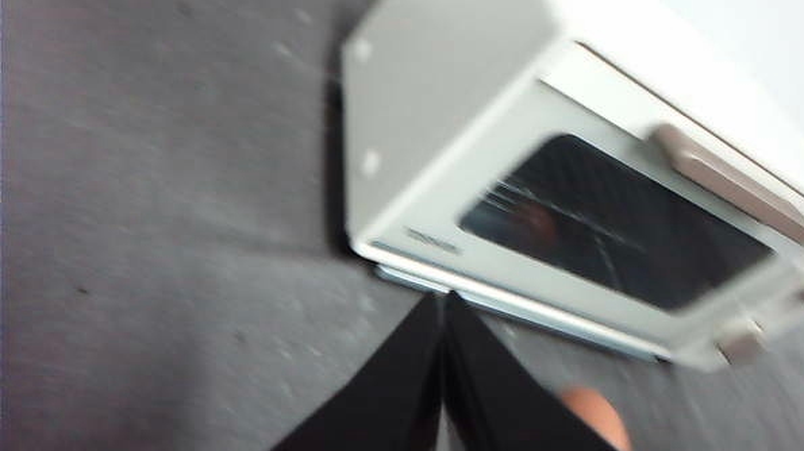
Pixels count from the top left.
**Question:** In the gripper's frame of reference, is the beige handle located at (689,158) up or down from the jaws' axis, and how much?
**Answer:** 30 millimetres down

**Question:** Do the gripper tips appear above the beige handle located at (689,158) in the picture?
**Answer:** no

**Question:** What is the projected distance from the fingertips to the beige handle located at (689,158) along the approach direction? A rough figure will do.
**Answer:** 167 millimetres

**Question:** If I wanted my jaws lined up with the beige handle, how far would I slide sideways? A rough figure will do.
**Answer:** 115 millimetres to the right

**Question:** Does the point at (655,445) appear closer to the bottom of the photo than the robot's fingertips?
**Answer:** yes

